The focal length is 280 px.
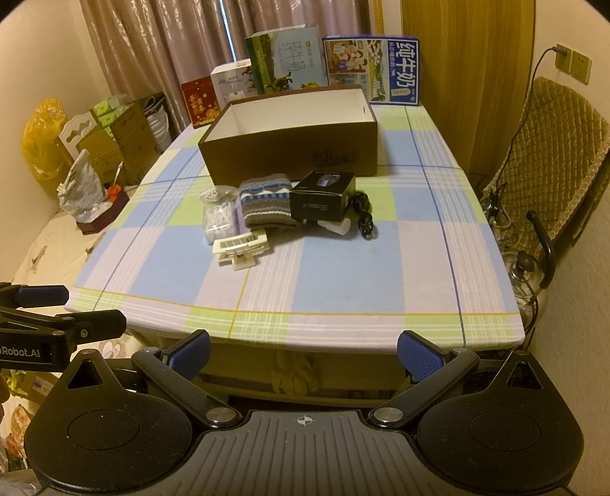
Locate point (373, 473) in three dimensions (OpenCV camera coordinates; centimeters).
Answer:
(1.2, 3.7, 4.0)

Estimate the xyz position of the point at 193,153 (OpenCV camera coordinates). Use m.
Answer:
(-0.313, -0.313, 0.726)

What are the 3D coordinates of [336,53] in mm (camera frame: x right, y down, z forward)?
(93, -606, 656)

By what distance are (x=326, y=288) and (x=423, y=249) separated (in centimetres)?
15.9

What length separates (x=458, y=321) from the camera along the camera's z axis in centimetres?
31.9

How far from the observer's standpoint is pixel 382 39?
1.934 ft

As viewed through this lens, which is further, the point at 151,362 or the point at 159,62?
the point at 159,62

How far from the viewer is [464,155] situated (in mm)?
936

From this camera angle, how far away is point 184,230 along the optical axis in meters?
0.517

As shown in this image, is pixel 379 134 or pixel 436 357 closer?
pixel 436 357

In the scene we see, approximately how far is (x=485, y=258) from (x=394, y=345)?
20.8 centimetres

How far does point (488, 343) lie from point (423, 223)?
0.732ft

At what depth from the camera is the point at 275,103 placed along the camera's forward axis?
2.108 feet

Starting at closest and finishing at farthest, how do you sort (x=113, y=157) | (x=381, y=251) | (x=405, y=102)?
(x=381, y=251) → (x=405, y=102) → (x=113, y=157)

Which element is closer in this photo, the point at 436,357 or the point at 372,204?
the point at 436,357

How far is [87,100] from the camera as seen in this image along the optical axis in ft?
4.417

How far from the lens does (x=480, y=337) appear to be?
29.9 cm

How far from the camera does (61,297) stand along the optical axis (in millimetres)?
255

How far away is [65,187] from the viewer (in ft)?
3.132

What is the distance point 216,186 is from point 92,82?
1.992 meters

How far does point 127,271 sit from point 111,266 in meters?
0.060

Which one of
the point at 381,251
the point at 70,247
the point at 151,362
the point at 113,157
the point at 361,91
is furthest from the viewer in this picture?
the point at 113,157

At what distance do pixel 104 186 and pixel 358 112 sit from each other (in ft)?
4.312
